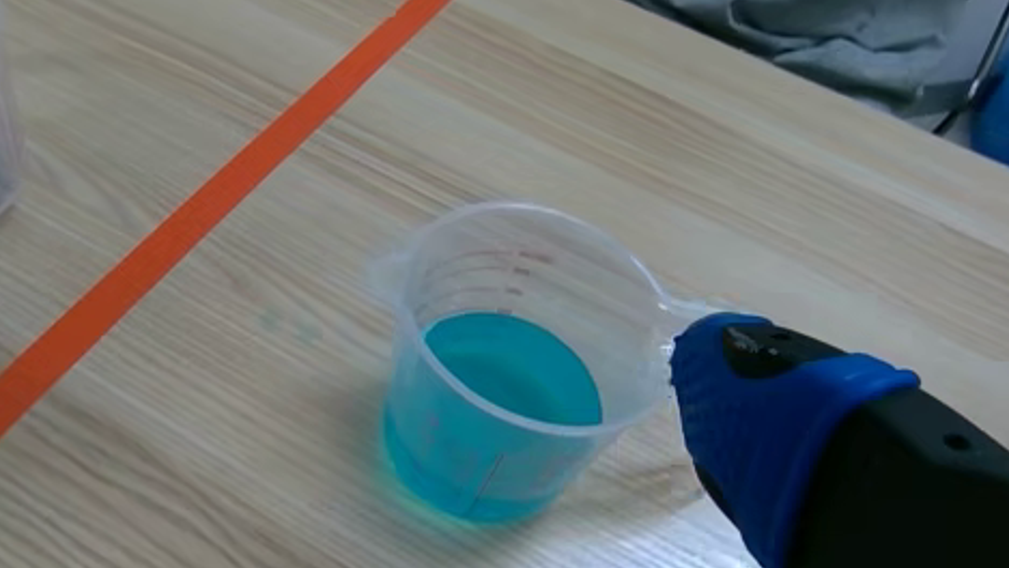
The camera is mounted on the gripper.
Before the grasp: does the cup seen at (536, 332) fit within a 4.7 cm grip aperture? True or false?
False.
